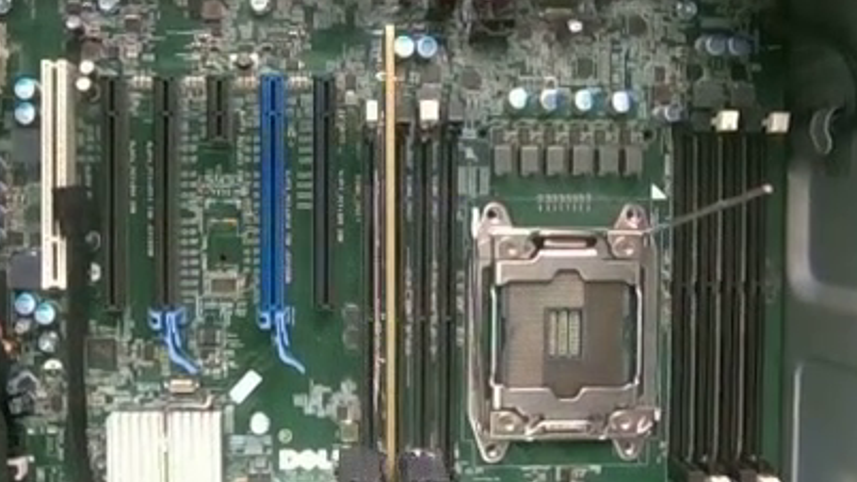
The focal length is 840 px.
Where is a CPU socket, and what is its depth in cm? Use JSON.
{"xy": [559, 297], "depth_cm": 33.2}
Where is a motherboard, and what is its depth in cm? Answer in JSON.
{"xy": [536, 105], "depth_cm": 33.2}
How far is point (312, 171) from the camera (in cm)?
33.0
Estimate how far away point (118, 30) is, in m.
0.327
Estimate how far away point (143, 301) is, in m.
0.329
